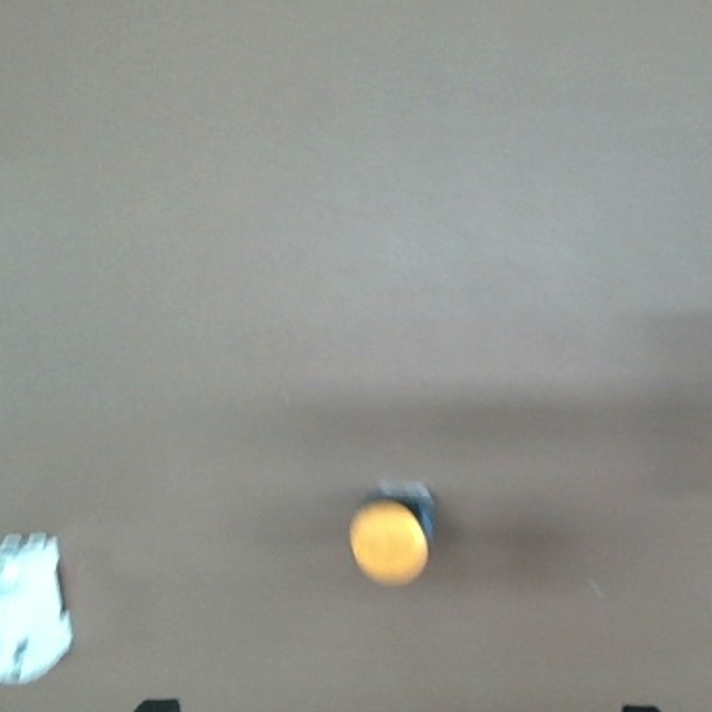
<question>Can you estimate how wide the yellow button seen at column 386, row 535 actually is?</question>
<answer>0.040 metres</answer>
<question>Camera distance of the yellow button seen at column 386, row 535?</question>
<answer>0.395 metres</answer>
